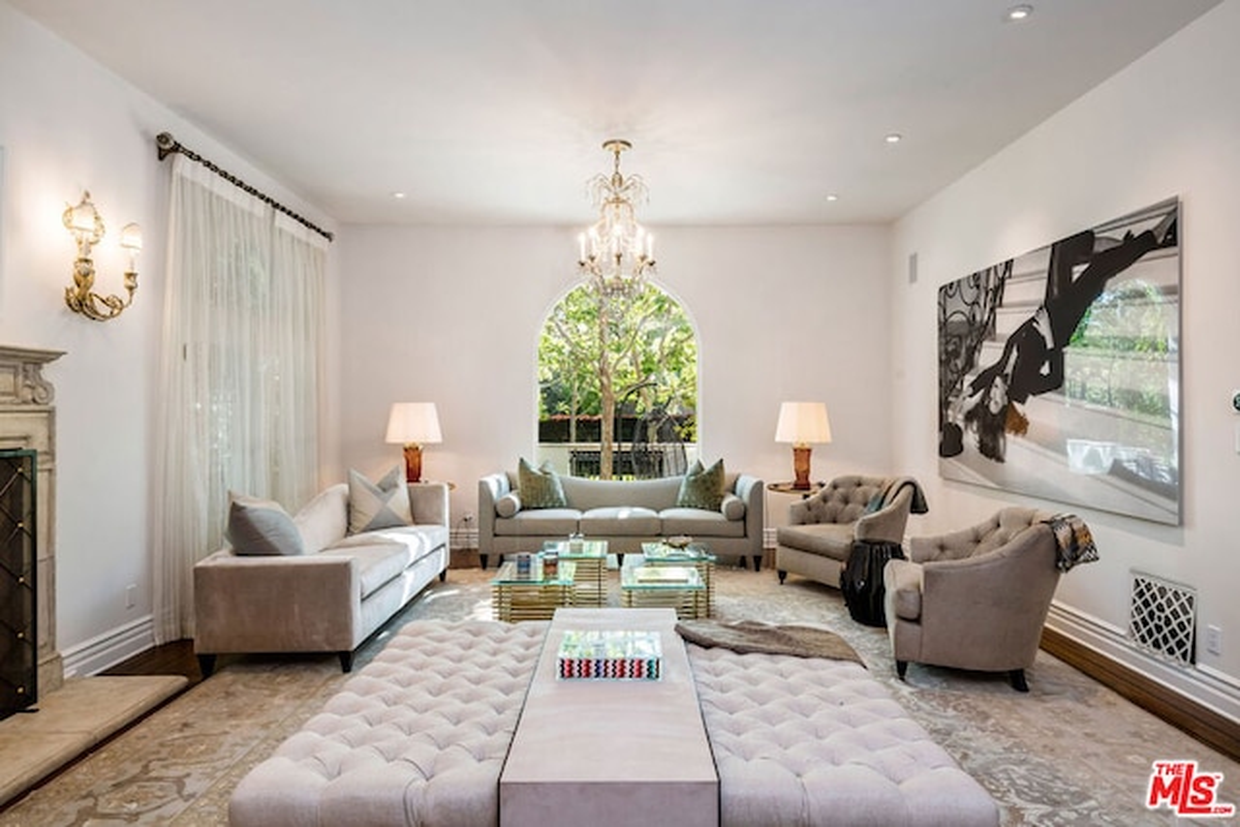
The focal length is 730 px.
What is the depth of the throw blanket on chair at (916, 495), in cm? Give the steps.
Endpoints: (881, 502), (928, 503)
True size: about 30.3 cm
Size in pixels = sqrt((928 - 881)^2 + (503 - 502)^2) = 47 px
Distance from the camera = focal length * true size / size in pixels = 730 * 30.3 / 47 = 470.6 cm
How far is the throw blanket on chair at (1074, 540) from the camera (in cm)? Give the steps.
Endpoints: (1053, 515), (1072, 570)
True size: about 25.8 cm
Size in pixels = sqrt((1072 - 1053)^2 + (570 - 515)^2) = 58 px
Distance from the camera = focal length * true size / size in pixels = 730 * 25.8 / 58 = 324.7 cm
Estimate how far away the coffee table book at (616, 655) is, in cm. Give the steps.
Endpoints: (557, 654), (662, 655)
True size: about 34.5 cm
Size in pixels = sqrt((662 - 557)^2 + (655 - 654)^2) = 105 px
Distance from the camera = focal length * true size / size in pixels = 730 * 34.5 / 105 = 239.9 cm
